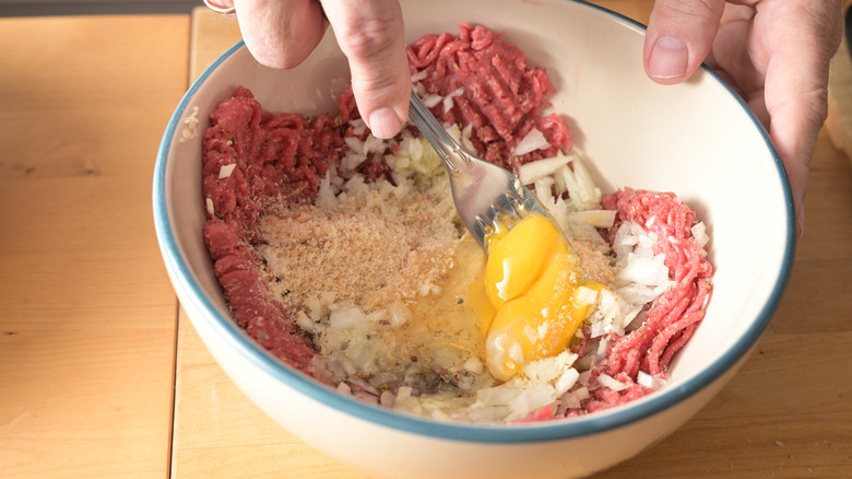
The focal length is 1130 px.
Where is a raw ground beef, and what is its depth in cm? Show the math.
Position in the image: (495, 120)
Edge pixels: (202, 151), (700, 252)
Span in the image = √((700 - 202)² + (252 - 151)²) = 508 px
Physical span ≈ 17.1 cm
Distance from the camera = focal length · physical span / span in the image = 1130 · 17.1 / 508 = 38.0 cm
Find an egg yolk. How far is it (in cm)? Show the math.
Position in the image: (530, 294)
Edge pixels: (510, 377), (545, 218)
Span in the image = √((545 - 510)² + (377 - 218)²) = 163 px
Physical span ≈ 5.3 cm
Distance from the camera = focal length · physical span / span in the image = 1130 · 5.3 / 163 = 36.7 cm
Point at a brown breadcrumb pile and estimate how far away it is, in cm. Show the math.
Position in the image: (359, 248)
Edge pixels: (265, 259), (460, 235)
Span in the image = √((460 - 265)² + (259 - 235)²) = 196 px
Physical span ≈ 6.5 cm
Distance from the camera = focal length · physical span / span in the image = 1130 · 6.5 / 196 = 37.5 cm
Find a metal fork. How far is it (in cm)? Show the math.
Position in the image: (476, 182)
Edge pixels: (411, 93), (513, 224)
Span in the image = √((513 - 411)² + (224 - 93)²) = 166 px
Physical span ≈ 5.7 cm
Distance from the camera = focal length · physical span / span in the image = 1130 · 5.7 / 166 = 38.8 cm
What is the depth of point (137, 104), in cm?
45.5
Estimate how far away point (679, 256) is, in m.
0.368
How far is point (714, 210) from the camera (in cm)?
37.4
